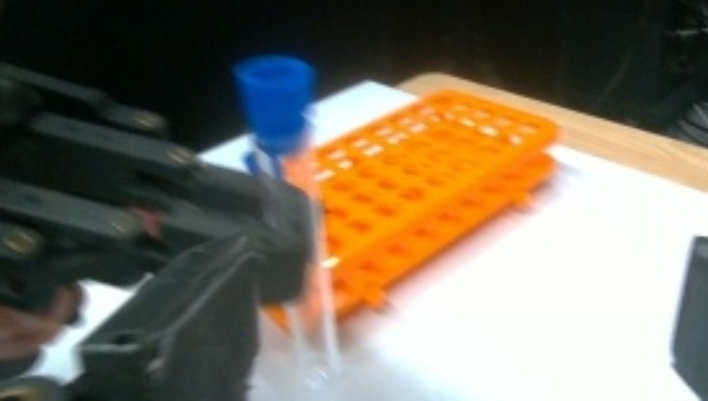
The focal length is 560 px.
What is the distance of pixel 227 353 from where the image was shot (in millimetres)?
86

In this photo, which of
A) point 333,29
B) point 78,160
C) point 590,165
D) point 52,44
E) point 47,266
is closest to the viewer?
point 47,266

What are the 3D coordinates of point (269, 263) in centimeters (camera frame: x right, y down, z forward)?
(-2.2, 1.7, 14.9)

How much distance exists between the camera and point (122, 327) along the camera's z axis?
0.237 ft

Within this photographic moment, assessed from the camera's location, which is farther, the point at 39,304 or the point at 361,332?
the point at 361,332

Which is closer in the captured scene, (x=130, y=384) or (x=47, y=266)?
(x=130, y=384)

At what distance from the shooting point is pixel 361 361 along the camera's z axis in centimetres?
30.6

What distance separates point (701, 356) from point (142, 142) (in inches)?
6.22

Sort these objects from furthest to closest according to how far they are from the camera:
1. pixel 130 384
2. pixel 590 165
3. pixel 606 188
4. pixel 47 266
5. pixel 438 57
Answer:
pixel 438 57 → pixel 590 165 → pixel 606 188 → pixel 47 266 → pixel 130 384

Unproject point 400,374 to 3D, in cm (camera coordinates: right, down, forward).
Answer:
(2.5, 9.3, 29.3)

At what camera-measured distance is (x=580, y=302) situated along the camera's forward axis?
31.1 centimetres

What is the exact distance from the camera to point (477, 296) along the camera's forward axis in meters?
0.330

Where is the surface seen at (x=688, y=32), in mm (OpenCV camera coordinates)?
(971, -491, 1559)

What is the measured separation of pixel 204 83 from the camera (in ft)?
3.740

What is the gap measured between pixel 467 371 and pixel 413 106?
0.243 metres

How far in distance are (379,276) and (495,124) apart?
0.514ft

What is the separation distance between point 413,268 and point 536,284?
8.0cm

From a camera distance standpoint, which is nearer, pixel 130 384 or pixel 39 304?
pixel 130 384

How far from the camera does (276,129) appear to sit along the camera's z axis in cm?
13.8

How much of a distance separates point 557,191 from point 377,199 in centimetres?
14.8

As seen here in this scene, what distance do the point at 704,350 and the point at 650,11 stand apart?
1.506m

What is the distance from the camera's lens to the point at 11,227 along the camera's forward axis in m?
0.142

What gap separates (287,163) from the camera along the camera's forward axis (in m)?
0.141
